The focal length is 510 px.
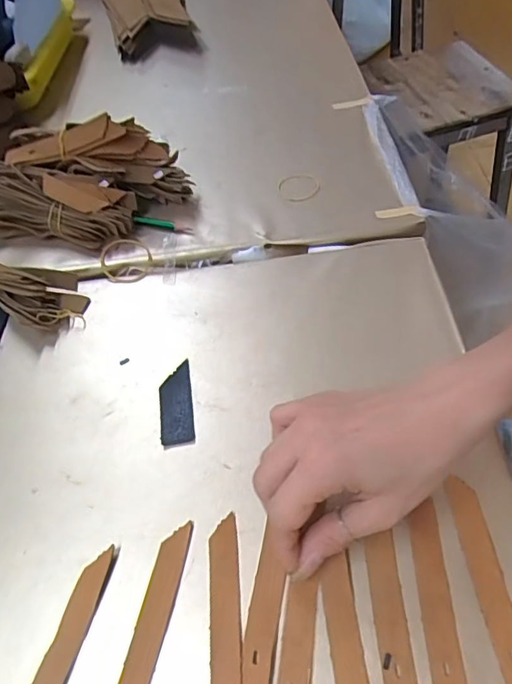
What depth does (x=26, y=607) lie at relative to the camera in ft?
0.967

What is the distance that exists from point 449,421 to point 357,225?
24.1cm

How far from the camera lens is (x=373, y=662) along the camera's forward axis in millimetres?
259

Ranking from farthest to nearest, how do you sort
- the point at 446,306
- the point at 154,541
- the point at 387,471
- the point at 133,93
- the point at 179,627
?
the point at 133,93 > the point at 446,306 > the point at 154,541 > the point at 179,627 > the point at 387,471

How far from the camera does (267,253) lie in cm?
44.6

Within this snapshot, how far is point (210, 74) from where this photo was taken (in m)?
0.641

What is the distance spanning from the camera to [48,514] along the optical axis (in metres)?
0.327

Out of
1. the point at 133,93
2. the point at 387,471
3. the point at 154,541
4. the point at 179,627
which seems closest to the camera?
the point at 387,471

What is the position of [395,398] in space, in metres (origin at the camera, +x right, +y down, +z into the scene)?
(0.074, 0.030, 0.268)

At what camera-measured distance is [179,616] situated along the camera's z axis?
28.1 cm

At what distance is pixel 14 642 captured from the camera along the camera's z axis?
0.285 m

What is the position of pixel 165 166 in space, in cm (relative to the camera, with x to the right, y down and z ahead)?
(-8.3, -16.1, 47.4)

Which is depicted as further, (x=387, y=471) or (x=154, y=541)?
(x=154, y=541)

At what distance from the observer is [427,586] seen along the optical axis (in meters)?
0.276

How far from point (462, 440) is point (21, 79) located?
0.568 m

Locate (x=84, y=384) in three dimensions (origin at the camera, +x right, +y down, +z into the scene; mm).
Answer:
(-127, 31, 384)

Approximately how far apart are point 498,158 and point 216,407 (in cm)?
92.1

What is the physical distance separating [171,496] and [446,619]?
0.171 metres

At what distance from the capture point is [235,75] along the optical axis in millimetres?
630

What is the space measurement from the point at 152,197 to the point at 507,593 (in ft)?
1.343

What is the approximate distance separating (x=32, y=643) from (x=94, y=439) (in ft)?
0.399

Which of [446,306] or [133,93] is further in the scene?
[133,93]

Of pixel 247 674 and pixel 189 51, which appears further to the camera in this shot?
pixel 189 51
